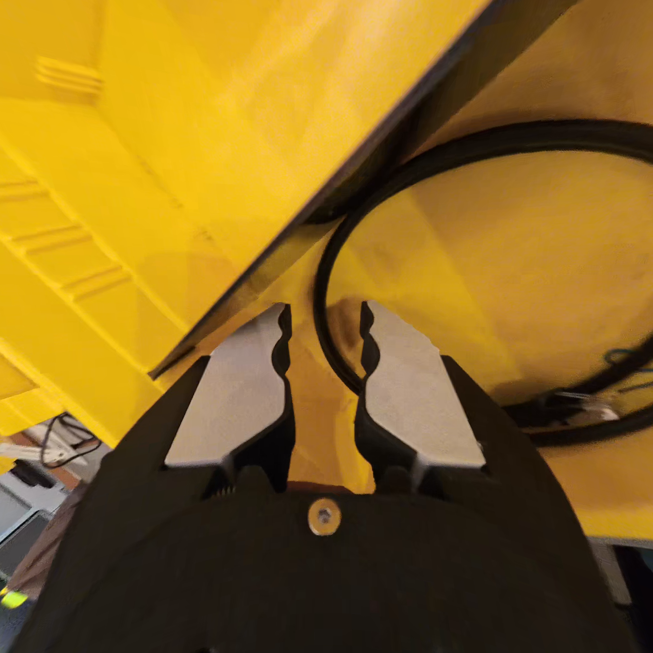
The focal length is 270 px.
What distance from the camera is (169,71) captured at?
123 mm

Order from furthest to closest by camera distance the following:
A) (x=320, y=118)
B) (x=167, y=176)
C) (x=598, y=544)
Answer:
(x=598, y=544), (x=167, y=176), (x=320, y=118)

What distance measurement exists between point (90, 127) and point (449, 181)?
17.9 cm

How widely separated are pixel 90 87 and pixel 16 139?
0.046 m

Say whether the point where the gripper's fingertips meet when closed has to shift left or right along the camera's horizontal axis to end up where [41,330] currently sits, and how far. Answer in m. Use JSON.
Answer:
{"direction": "left", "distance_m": 0.108}

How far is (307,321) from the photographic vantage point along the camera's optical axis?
17.0 centimetres

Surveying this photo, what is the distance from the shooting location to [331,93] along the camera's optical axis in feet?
0.341

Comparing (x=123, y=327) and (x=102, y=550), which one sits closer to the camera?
(x=102, y=550)

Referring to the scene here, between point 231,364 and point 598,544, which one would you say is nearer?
point 231,364

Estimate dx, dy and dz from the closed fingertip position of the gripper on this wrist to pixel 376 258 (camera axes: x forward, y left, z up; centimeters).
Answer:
(-1.1, -2.4, 2.2)

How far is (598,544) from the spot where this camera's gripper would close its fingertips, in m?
0.586

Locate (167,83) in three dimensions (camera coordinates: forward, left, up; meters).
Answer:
(0.126, 0.073, 0.112)

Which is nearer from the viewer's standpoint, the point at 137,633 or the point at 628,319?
the point at 137,633

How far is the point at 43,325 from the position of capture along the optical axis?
0.342 ft

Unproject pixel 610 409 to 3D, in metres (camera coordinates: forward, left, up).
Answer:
(0.108, -0.112, -0.033)

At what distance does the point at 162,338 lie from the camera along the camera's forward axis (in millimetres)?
131

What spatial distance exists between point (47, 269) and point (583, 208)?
201 millimetres

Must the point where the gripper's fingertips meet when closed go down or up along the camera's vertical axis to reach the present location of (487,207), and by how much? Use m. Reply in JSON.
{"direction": "up", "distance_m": 0.035}

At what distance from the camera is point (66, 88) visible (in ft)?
0.430

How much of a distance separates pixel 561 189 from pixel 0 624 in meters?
3.685

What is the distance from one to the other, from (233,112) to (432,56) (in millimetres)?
83

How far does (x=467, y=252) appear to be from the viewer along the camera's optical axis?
11.5 cm

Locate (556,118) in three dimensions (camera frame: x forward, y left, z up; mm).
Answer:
(85, -71, 65)

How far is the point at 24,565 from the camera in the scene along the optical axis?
1066 mm

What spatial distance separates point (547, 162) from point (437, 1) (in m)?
0.059

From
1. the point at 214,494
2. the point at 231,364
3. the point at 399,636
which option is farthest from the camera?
the point at 231,364

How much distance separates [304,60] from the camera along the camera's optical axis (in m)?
0.102
